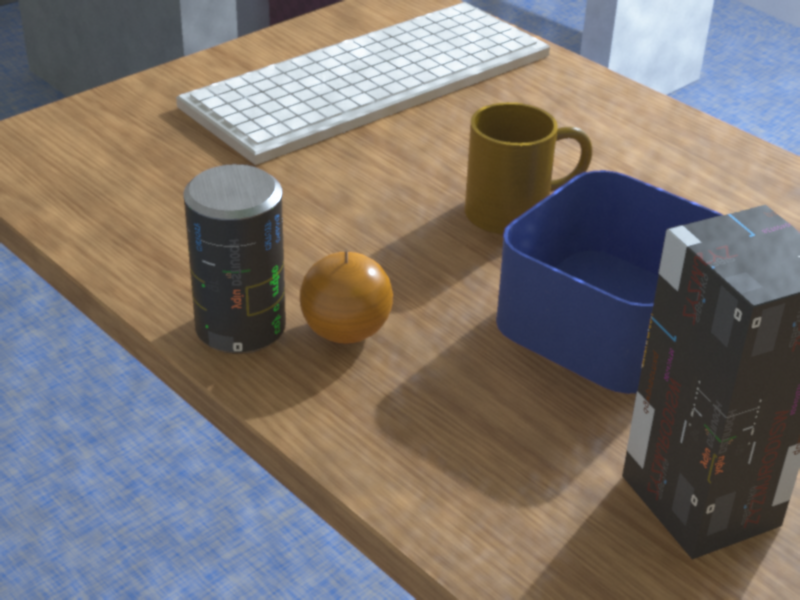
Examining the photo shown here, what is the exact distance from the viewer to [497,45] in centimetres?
129.8

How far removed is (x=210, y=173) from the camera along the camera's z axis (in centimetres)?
88.3

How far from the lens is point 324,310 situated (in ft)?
2.945

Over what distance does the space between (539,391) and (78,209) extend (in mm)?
422

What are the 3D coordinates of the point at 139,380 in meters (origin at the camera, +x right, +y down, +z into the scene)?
(-0.455, 0.141, 2.254)

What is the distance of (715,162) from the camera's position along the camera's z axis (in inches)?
45.41

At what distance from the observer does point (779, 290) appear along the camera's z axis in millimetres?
673

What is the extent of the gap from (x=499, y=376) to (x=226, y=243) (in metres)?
0.213

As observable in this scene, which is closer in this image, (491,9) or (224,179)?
(224,179)

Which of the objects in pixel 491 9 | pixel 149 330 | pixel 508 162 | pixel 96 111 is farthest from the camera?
pixel 491 9

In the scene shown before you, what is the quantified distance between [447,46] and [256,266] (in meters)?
0.493

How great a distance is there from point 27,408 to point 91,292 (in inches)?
50.85

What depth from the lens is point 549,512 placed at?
80.6 cm

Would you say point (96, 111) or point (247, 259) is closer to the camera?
point (247, 259)

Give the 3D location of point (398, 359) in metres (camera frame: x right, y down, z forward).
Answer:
(-0.001, 0.042, 0.921)

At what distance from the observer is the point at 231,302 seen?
88.8cm

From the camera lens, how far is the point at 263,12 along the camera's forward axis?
3281 millimetres
